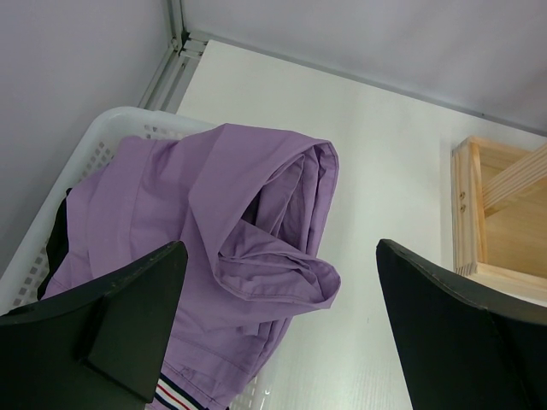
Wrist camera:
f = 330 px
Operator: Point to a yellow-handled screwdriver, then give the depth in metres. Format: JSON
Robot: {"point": null, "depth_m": null}
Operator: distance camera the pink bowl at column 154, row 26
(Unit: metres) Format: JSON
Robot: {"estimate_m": null}
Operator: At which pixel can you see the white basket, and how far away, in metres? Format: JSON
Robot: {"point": [102, 136], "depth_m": 0.398}
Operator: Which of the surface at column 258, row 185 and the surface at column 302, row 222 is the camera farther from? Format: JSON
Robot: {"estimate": "surface at column 302, row 222"}
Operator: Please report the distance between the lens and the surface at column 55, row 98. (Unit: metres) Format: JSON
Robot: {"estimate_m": 0.373}
